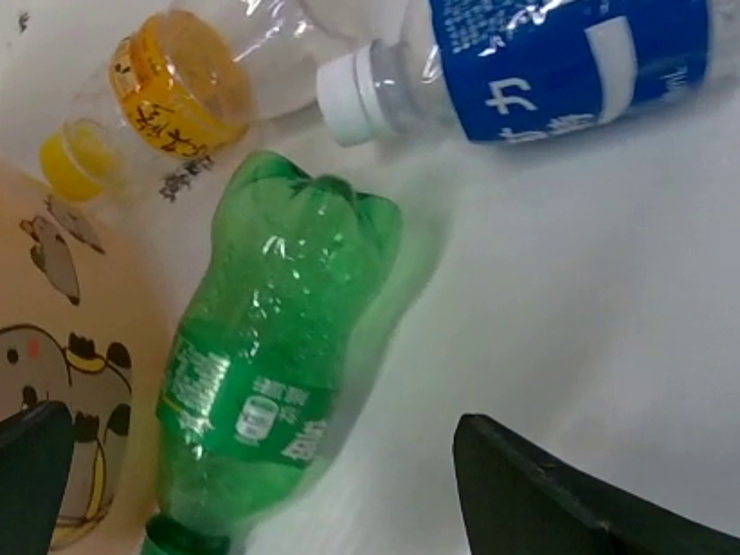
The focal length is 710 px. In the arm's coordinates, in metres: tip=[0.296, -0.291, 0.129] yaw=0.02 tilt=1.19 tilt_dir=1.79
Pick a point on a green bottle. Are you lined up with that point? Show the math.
Green bottle: pixel (281, 341)
Going straight down, the gripper lands at: (419, 471)
Error right in the image ≈ -0.027 m
Error up in the image ≈ 0.038 m
Image right, in the arm's axes = (cos(yaw), sin(yaw)) = (cos(0.02), sin(0.02)) = (1.000, 0.020)
Image up, in the arm's axes = (-sin(yaw), cos(yaw)) = (-0.020, 1.000)
Move = error right * image right + error up * image up = -0.027 * (1.000, 0.020) + 0.038 * (-0.020, 1.000) = (-0.028, 0.037) m
New position = tip + move = (0.296, -0.291) + (-0.028, 0.037) = (0.268, -0.254) m
Distance to move = sqrt((-0.028)^2 + 0.037^2) = 0.046 m
Lined up (within 0.02 m)? 0.046 >= 0.02, so no
